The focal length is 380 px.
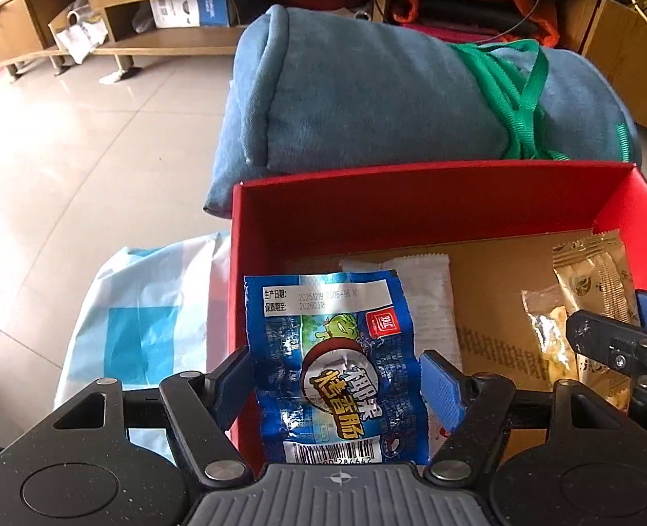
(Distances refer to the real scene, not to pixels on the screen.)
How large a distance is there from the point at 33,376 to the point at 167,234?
34.9 cm

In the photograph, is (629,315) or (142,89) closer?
(629,315)

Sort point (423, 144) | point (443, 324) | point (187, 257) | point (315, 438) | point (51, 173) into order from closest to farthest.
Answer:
1. point (315, 438)
2. point (443, 324)
3. point (423, 144)
4. point (187, 257)
5. point (51, 173)

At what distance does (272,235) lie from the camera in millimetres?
244

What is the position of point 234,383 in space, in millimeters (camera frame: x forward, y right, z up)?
(119, -29, -39)

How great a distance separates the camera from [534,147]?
237 millimetres

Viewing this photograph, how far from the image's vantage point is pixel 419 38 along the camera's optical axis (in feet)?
0.96

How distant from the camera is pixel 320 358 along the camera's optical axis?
0.469 ft

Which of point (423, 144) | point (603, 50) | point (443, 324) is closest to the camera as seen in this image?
point (443, 324)

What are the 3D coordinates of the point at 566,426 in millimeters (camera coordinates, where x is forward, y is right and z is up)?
(64, 51, -35)

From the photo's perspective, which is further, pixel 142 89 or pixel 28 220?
pixel 142 89

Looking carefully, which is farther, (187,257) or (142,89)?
(142,89)

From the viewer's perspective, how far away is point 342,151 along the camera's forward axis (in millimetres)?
219

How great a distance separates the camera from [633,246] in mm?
219

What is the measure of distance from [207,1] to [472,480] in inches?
38.22

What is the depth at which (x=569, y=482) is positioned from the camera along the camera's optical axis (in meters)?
0.05

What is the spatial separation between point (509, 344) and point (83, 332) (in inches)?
11.63

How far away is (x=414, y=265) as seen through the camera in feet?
0.77

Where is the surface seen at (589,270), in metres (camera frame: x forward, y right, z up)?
(0.142, 0.119, -0.003)

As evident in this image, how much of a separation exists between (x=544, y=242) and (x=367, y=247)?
0.14 m

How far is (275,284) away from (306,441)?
63 millimetres

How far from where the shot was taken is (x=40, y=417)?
1.483 ft

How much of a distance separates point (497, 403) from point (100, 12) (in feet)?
3.66
